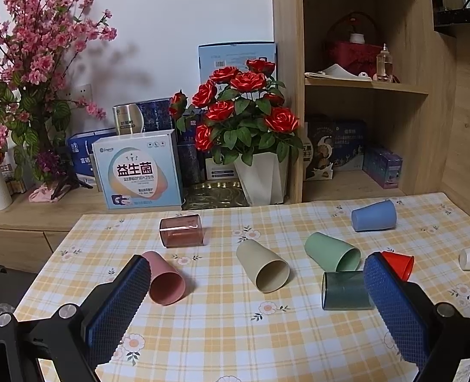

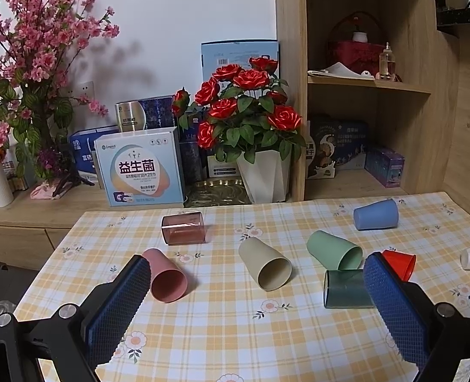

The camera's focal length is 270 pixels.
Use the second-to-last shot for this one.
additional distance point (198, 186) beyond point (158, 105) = 6 in
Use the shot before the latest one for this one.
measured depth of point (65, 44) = 25 in
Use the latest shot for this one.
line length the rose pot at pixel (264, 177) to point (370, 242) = 13 in
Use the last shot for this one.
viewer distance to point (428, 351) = 2 in
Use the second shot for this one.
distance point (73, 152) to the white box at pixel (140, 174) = 17 in
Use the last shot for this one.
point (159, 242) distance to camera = 24 in
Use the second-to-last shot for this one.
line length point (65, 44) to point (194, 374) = 37 in
